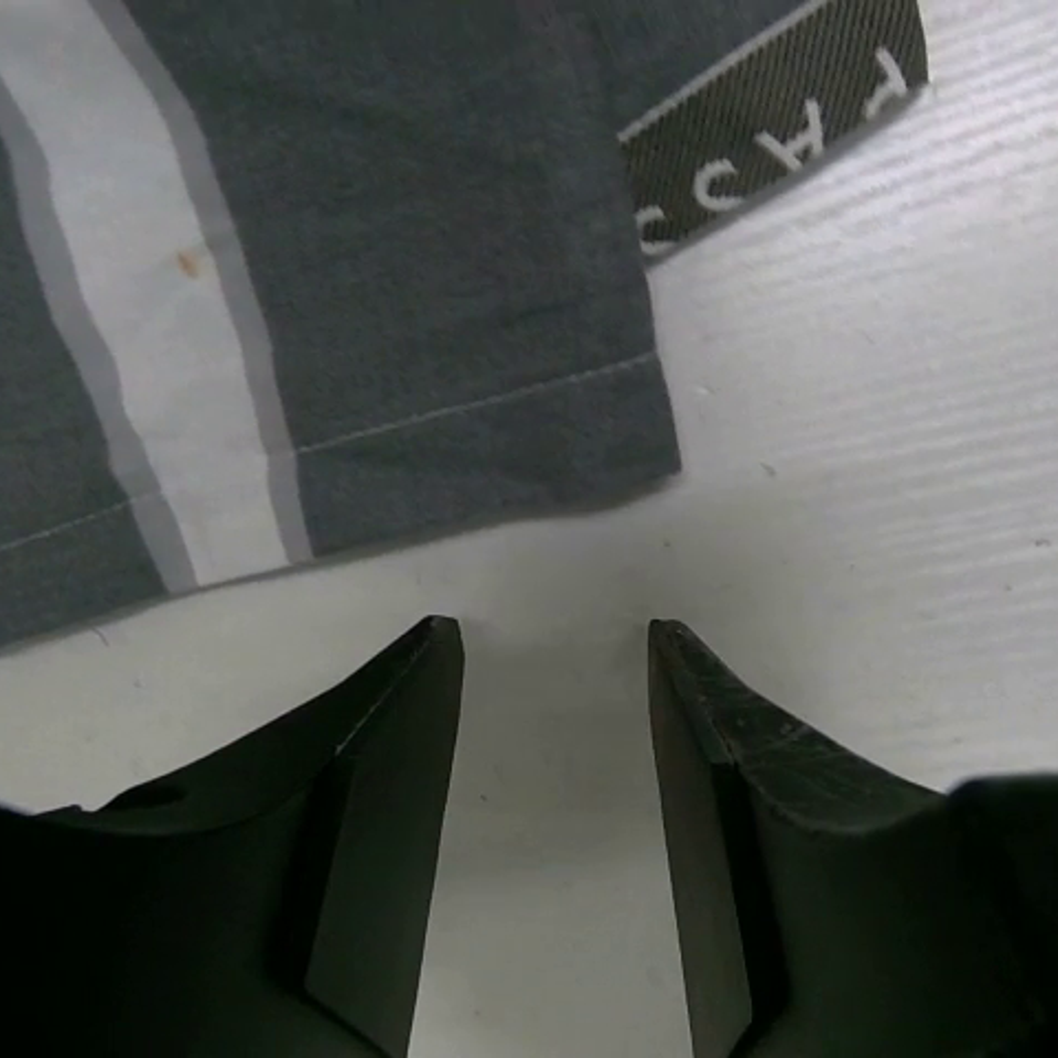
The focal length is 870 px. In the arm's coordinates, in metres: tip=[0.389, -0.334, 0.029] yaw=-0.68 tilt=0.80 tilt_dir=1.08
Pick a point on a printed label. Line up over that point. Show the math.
Printed label: at (836, 65)
Where the gripper would land: (550, 632)
Offset right in the picture ≈ 0.046 m
Offset up in the picture ≈ 0.088 m
Picture right, in the arm's axes = (cos(yaw), sin(yaw)) = (cos(-0.68), sin(-0.68)) = (0.778, -0.629)
Picture up, in the arm's axes = (-sin(yaw), cos(yaw)) = (0.629, 0.778)
Move = offset right × picture right + offset up × picture up = 0.046 × (0.778, -0.629) + 0.088 × (0.629, 0.778) = (0.091, 0.040) m
Target = tip + move = (0.389, -0.334) + (0.091, 0.040) = (0.480, -0.294) m
Length of the move = √(0.091² + 0.040²) = 0.099 m
Lined up already (within 0.02 m)? 0.099 ≥ 0.02, so no
